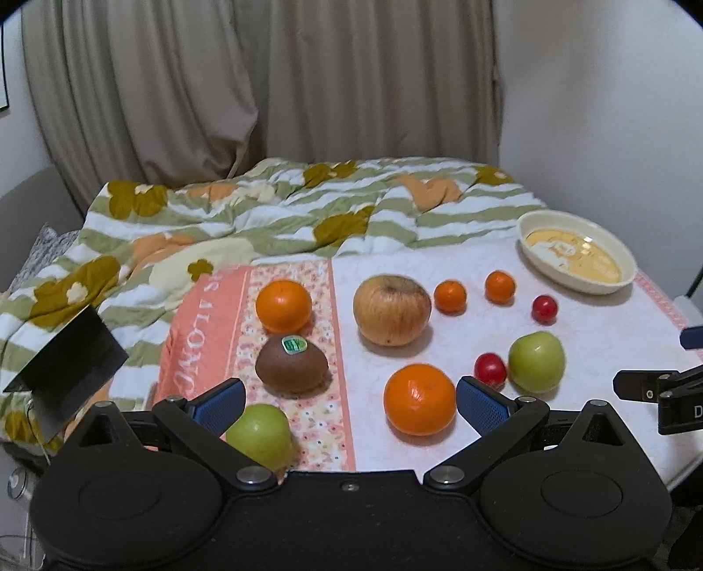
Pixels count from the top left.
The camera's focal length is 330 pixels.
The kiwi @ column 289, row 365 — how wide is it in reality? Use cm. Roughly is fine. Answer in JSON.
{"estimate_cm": 6}
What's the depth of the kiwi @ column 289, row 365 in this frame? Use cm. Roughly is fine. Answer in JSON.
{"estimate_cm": 27}
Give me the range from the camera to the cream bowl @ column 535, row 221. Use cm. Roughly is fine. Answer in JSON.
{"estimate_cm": 45}
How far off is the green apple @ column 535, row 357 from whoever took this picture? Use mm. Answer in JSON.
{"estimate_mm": 239}
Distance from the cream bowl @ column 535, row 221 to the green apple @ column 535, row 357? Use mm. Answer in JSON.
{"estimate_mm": 313}
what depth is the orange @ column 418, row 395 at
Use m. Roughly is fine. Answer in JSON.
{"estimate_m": 0.23}
